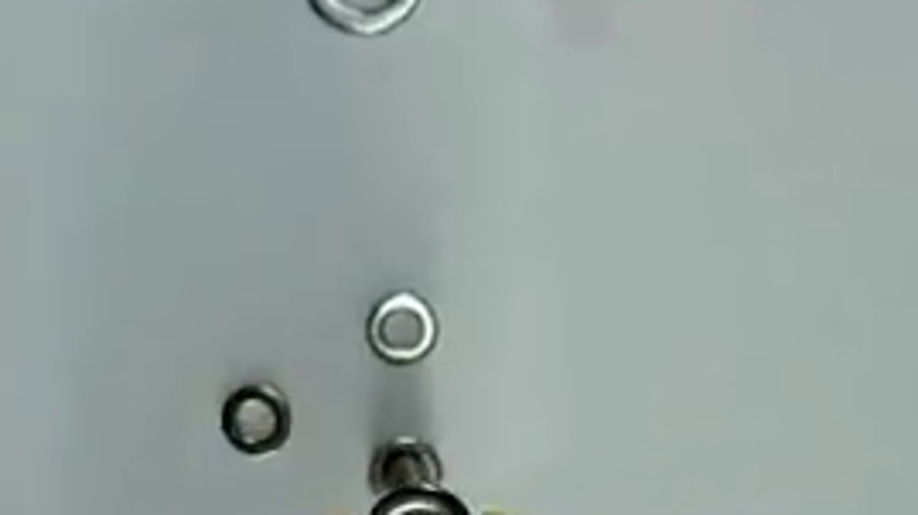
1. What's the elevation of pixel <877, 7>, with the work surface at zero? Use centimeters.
0.0 centimeters
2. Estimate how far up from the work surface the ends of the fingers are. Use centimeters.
6.9 centimeters
